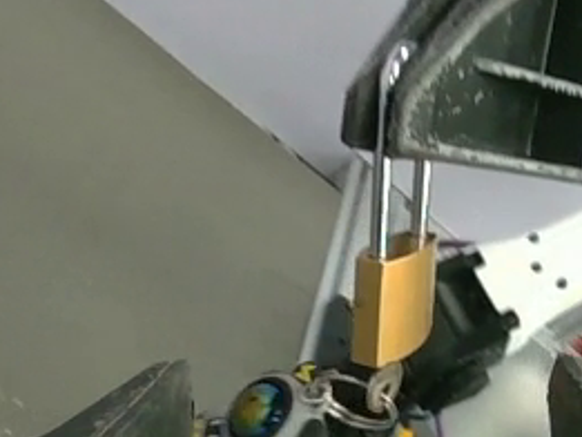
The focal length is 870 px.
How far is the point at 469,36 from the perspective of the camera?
19.7 centimetres

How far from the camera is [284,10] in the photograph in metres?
0.80

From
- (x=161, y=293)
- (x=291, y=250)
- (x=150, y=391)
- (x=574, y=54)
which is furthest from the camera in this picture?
(x=291, y=250)

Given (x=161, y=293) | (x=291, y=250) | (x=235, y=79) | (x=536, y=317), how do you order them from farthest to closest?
(x=235, y=79) > (x=291, y=250) > (x=161, y=293) > (x=536, y=317)

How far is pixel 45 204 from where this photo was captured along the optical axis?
57.9 cm

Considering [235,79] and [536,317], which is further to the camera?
[235,79]

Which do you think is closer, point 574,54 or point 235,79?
point 574,54

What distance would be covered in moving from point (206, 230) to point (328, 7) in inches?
9.86

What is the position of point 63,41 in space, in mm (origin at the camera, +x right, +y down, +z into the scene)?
(-174, -136, 695)

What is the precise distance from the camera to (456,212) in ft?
3.04

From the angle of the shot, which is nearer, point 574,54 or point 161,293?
point 574,54

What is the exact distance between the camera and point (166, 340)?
57.3 centimetres

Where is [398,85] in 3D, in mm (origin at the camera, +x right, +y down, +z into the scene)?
(23, -28, 187)

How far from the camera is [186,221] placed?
2.163 feet

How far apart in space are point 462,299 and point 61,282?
0.25 meters

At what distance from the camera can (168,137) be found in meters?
0.71

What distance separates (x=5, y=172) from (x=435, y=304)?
28.6cm

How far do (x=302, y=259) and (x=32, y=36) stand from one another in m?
0.27

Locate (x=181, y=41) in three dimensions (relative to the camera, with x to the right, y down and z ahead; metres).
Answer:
(-0.096, -0.158, 0.802)

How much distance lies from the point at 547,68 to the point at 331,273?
1.680ft

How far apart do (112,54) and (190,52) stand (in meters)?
0.10

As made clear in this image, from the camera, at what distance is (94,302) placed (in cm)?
55.4

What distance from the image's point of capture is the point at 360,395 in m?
0.58
